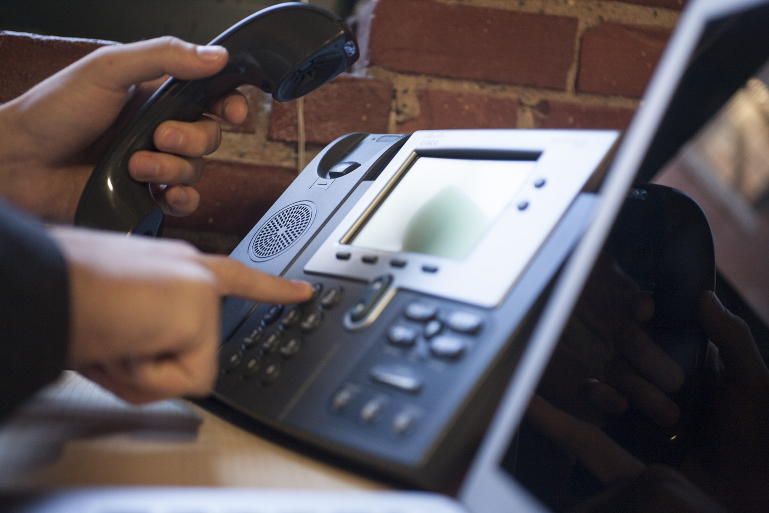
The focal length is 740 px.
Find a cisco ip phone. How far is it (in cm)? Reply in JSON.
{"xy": [405, 290], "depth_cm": 36.4}
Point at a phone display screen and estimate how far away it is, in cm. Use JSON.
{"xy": [443, 206], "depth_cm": 41.0}
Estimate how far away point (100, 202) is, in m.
0.497
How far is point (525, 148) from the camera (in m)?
0.400
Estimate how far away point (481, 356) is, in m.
0.314
